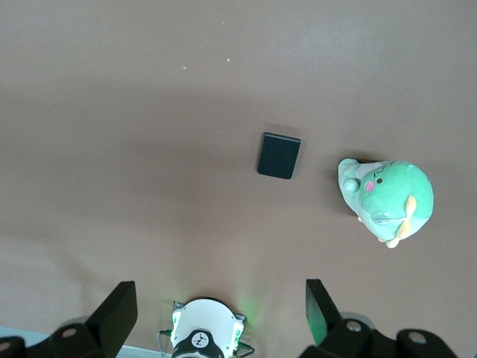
**Question:** Give me the width of the phone, please.
**Answer:** ~2.9 in.

**Question:** At what distance from the camera does the phone appear?
**Answer:** ~22.4 in.

